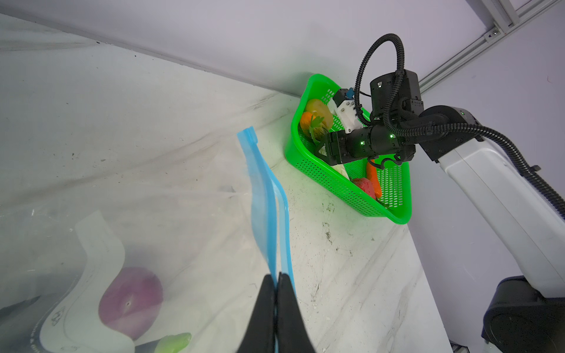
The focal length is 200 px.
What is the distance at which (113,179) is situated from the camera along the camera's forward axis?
0.303 meters

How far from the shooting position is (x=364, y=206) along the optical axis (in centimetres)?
49.1

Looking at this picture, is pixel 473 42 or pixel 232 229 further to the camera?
pixel 473 42

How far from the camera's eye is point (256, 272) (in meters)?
0.357

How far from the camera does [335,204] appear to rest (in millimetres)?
516

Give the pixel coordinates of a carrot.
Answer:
(375, 179)

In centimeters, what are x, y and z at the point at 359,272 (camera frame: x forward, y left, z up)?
(47.3, -19.5, -22.0)

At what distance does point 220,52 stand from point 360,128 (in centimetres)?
35.4

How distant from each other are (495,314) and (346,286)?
9.59 inches

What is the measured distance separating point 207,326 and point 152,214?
0.178m

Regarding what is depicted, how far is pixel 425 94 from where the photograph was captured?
0.673 metres

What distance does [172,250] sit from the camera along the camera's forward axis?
0.308 meters

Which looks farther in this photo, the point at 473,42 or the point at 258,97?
the point at 473,42

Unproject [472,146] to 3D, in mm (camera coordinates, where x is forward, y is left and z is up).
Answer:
(257, -252, 33)

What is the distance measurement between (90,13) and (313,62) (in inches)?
18.35

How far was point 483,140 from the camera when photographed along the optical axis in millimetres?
254

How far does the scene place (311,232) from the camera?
0.446m
